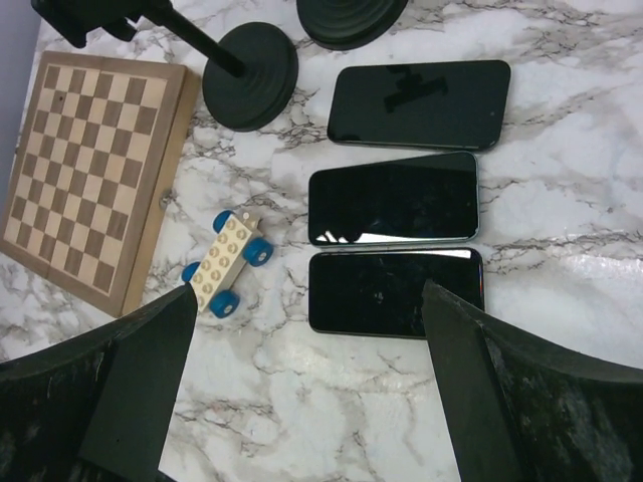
Output the position of the toy car minus the position of the fingertips, along camera axes x right, y down, z forward, in cm.
(-7.2, -1.9, 21.7)
